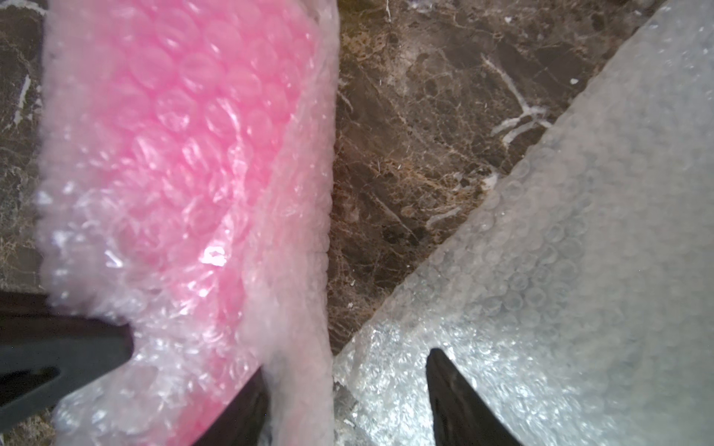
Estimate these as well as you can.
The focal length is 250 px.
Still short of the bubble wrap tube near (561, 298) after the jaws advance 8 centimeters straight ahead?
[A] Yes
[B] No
[B] No
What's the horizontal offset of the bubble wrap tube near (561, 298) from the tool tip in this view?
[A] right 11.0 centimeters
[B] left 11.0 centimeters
[A] right 11.0 centimeters
